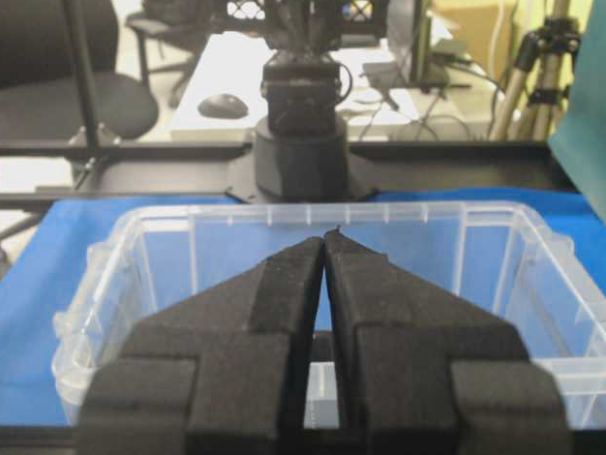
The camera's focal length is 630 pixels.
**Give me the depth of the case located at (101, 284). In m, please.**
Measured from the camera, the case located at (101, 284) is 0.396 m away.

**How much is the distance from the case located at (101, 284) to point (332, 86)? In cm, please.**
Measured in 3D, the distance from the case located at (101, 284) to point (332, 86) is 38.7 cm.

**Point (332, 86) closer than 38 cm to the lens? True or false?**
False.

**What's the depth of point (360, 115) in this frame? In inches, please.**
From the viewpoint of this photo, point (360, 115) is 44.1 in away.

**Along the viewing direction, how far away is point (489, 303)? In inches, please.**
The range from the camera to point (489, 303) is 21.3 in.

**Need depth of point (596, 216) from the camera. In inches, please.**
Relative to the camera, point (596, 216) sits at a depth of 30.1 in.

